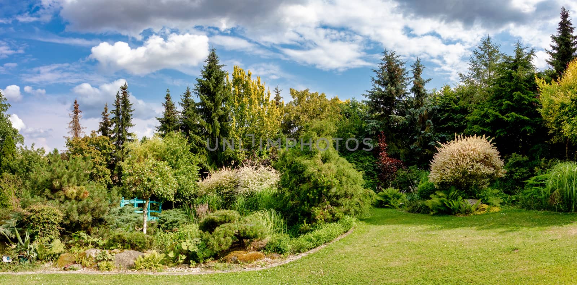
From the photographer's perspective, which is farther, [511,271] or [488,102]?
[488,102]

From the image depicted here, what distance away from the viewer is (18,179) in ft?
61.4

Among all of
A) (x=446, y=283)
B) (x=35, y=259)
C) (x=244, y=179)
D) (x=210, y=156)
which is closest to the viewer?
(x=446, y=283)

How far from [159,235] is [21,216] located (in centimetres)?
329

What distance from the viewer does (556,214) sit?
25.7ft

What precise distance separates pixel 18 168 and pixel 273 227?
65.7ft

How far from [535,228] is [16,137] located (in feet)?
99.6

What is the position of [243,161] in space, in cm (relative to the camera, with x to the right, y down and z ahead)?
(-244, 102, 1862)

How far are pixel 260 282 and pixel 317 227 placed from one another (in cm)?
306

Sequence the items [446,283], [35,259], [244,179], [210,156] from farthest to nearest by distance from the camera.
[210,156], [244,179], [35,259], [446,283]

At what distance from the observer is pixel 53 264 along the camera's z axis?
7.59 metres

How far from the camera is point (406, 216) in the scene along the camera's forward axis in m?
9.88

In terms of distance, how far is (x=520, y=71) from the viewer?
12.9 m

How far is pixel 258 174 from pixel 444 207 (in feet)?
20.9

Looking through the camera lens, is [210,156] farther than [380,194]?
Yes

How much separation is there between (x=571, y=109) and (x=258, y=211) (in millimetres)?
10356

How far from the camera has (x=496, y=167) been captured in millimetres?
10836

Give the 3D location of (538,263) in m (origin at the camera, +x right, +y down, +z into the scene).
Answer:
(3.79, 1.83, 5.15)

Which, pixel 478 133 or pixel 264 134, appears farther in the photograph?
pixel 264 134

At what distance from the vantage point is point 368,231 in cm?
829

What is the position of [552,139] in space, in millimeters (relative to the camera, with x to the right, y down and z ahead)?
(9436, -97, 12156)

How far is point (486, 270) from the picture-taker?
518 centimetres

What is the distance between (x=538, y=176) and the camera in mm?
9227
